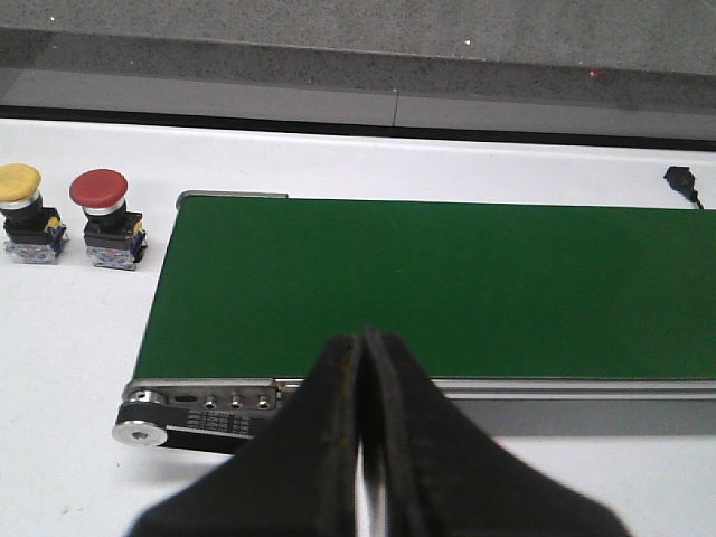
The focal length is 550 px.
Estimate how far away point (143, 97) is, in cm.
55.3
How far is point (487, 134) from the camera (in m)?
0.594
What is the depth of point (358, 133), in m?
0.587
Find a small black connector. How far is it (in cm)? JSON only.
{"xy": [679, 178], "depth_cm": 55.5}
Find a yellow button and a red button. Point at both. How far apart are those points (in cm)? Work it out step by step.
Yellow button: at (18, 178), depth ≈ 39.0 cm
Red button: at (97, 189), depth ≈ 39.0 cm
Offset across the image ≈ 5.6 cm
Depth offset = 39.0 - 39.0 = 0.0 cm
Total distance = √(offset across the image² + depth offset²) = √(5.6² + 0.0²) = 5.6 cm
